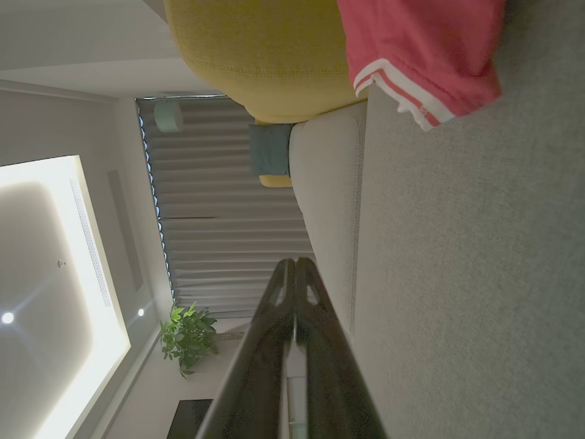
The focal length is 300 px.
Operator: What's the camera depth reading for the spot at pixel (210, 233)? Reply in plain English.
Robot: The range from the camera to the spot at pixel (210, 233) is 4.07 m.
Operator: Which object lies further away from the lens, the spot at pixel (192, 271) or the spot at pixel (496, 302)? Reply in plain English.
Robot: Of the spot at pixel (192, 271) and the spot at pixel (496, 302), the more distant from the viewpoint is the spot at pixel (192, 271).
Operator: The spot at pixel (543, 289) or the spot at pixel (195, 271), farther from camera? Reply in plain English.
Robot: Between the spot at pixel (543, 289) and the spot at pixel (195, 271), the object deeper in the scene is the spot at pixel (195, 271).
Operator: Distance between the spot at pixel (181, 322) and the spot at pixel (192, 271) please
Reply in plain English.
Robot: Going straight from the spot at pixel (181, 322) to the spot at pixel (192, 271) covers 0.81 m.
